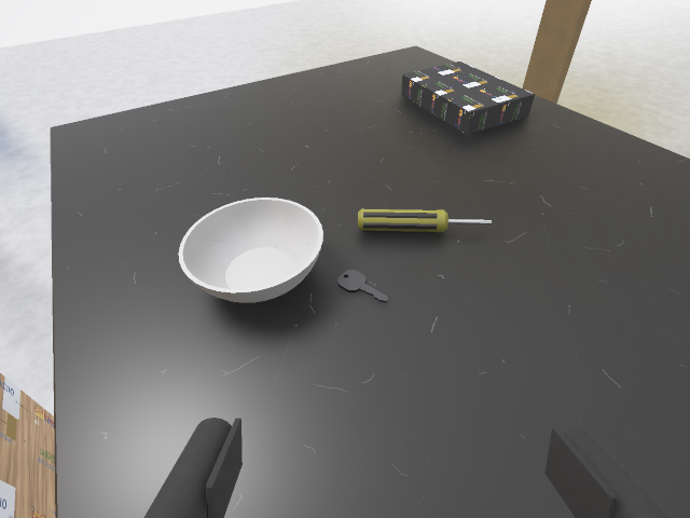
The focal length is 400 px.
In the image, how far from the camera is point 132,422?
0.24 metres

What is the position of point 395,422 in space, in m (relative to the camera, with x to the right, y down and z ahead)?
(0.030, 0.097, 0.235)

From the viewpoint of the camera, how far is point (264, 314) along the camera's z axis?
0.30m

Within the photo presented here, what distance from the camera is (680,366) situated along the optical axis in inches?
10.03

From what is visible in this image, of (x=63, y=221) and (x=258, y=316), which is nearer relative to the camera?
(x=258, y=316)

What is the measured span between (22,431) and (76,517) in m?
0.74

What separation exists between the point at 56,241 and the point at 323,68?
49.8 centimetres

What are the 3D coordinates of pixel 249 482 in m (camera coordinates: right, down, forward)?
(-0.052, 0.121, 0.214)

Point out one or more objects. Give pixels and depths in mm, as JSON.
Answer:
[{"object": "screwdriver", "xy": [408, 220], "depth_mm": 345}, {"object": "bowl", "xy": [251, 249], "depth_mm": 344}, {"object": "box", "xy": [467, 96], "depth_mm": 501}, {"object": "key", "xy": [358, 284], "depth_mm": 312}]

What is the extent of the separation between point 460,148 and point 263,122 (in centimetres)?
26.2

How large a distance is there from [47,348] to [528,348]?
1.32 m

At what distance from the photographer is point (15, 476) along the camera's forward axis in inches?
26.55

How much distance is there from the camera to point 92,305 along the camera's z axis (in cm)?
31.0

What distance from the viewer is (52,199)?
1.376ft

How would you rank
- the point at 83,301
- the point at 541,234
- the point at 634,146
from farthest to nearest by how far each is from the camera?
the point at 634,146 > the point at 541,234 > the point at 83,301

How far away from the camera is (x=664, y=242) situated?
33.9 cm

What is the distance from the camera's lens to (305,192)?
412 mm

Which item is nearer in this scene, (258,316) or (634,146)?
(258,316)
